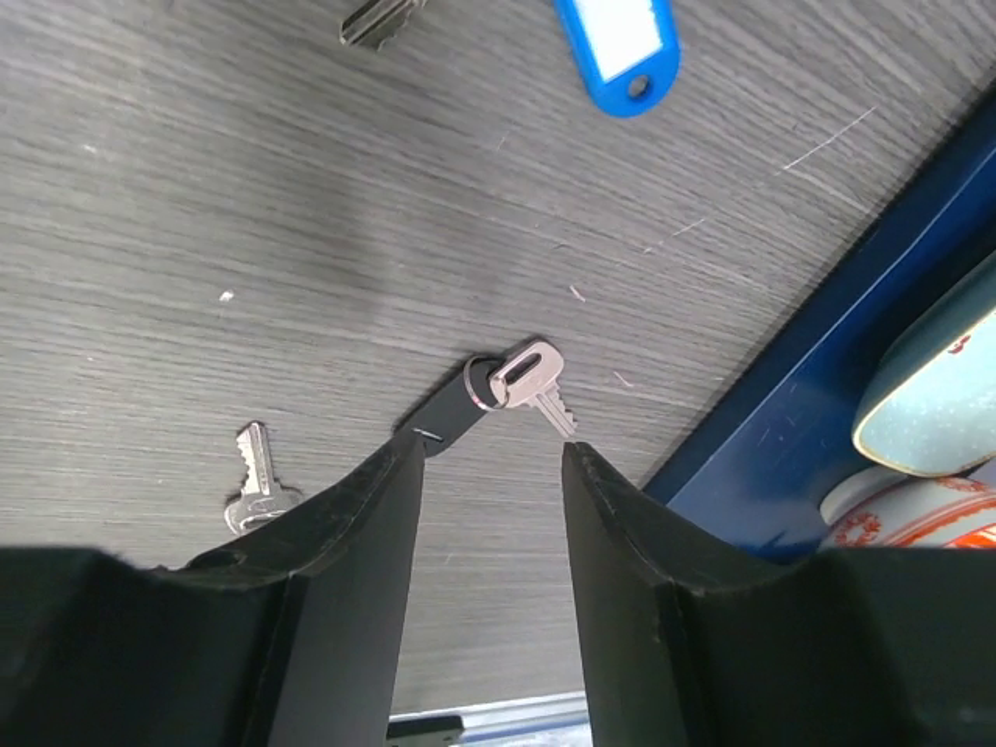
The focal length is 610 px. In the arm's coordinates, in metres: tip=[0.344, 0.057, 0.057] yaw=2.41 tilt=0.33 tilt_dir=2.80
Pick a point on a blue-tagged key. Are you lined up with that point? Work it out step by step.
Blue-tagged key: at (624, 39)
Where the gripper would land: (447, 339)
Gap right in the image ≈ 0.042 m
Gap up in the image ≈ 0.079 m
Image right, in the arm's axes = (cos(yaw), sin(yaw)) = (cos(2.41), sin(2.41)) = (-0.744, 0.668)
Image up, in the arm's axes = (-sin(yaw), cos(yaw)) = (-0.668, -0.744)
Move = gap right · image right + gap up · image up = 0.042 · (-0.744, 0.668) + 0.079 · (-0.668, -0.744) = (-0.084, -0.031) m
Target = tip + move = (0.344, 0.057) + (-0.084, -0.031) = (0.260, 0.026) m
Length of the move = √((-0.084)² + (-0.031)²) = 0.090 m
Lined up (within 0.02 m)? 0.090 ≥ 0.02, so no
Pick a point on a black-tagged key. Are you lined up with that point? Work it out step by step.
Black-tagged key: at (447, 413)
Where the gripper would land: (447, 339)
Gap right in the image ≈ -0.002 m
Gap up in the image ≈ -0.029 m
Image right, in the arm's axes = (cos(yaw), sin(yaw)) = (cos(2.41), sin(2.41)) = (-0.744, 0.668)
Image up, in the arm's axes = (-sin(yaw), cos(yaw)) = (-0.668, -0.744)
Move = gap right · image right + gap up · image up = -0.002 · (-0.744, 0.668) + (-0.029) · (-0.668, -0.744) = (0.021, 0.020) m
Target = tip + move = (0.344, 0.057) + (0.021, 0.020) = (0.365, 0.077) m
Length of the move = √(0.021² + 0.020²) = 0.029 m
Lined up (within 0.02 m)? 0.029 ≥ 0.02, so no
